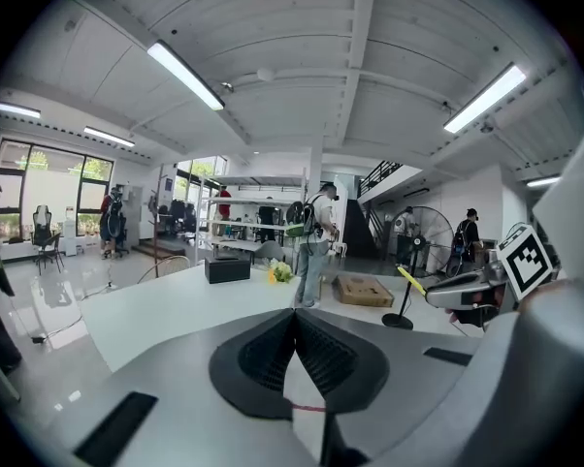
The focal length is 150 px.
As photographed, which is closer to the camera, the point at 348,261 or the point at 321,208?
the point at 321,208

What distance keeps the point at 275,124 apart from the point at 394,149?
2.387m

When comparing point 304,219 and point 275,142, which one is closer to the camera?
point 304,219

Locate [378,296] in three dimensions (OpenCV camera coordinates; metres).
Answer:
(1.313, 0.957, 1.901)

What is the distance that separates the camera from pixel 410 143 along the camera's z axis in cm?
211.0

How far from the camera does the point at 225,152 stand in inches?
121.36

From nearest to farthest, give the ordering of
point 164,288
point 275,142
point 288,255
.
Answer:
point 164,288
point 288,255
point 275,142

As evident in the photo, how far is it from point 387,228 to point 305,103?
4.193 meters

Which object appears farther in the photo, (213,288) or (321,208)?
(321,208)

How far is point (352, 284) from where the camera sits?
2335 mm

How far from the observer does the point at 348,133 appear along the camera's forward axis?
2.336 m

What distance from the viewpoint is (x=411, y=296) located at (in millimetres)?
2188

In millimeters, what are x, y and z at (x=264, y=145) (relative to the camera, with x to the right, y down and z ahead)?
(-590, -1876, 2839)

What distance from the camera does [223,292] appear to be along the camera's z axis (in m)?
0.537

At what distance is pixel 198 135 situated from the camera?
2.604m

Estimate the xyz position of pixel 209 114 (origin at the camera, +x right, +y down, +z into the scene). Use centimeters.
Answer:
(-146.6, -211.8, 198.7)

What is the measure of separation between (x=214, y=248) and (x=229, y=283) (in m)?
2.953

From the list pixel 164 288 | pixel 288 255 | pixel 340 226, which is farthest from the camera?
pixel 340 226

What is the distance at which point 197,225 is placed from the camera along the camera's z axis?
254.6 centimetres

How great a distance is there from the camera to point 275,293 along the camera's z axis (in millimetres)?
595

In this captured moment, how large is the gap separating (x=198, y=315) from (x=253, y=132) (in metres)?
3.306

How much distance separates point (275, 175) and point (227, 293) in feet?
7.026

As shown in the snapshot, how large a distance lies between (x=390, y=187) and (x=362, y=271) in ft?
10.070
